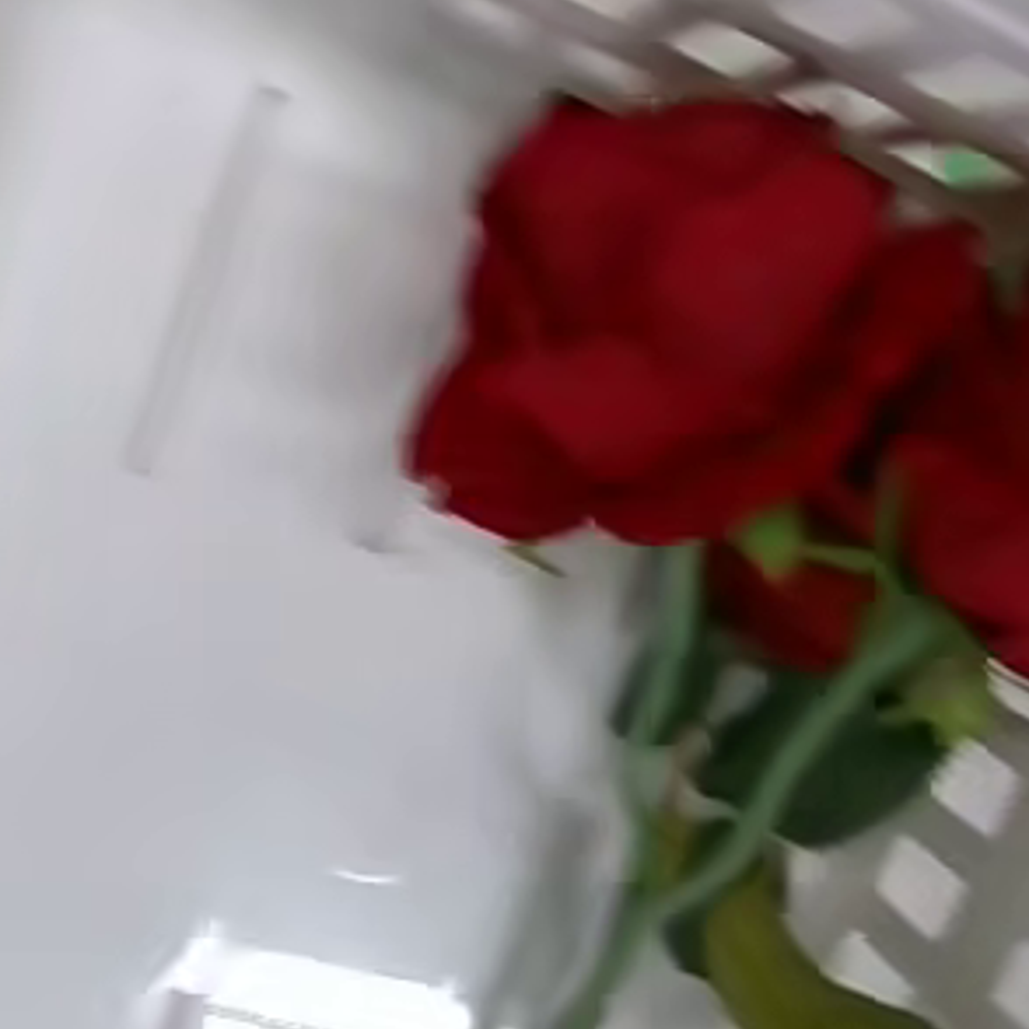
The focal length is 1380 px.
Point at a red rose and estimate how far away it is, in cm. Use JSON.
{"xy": [705, 313], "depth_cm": 21.4}
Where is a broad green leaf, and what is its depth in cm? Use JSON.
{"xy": [764, 981], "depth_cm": 28.2}
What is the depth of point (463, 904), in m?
0.30
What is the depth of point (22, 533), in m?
0.27
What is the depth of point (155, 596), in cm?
27.5
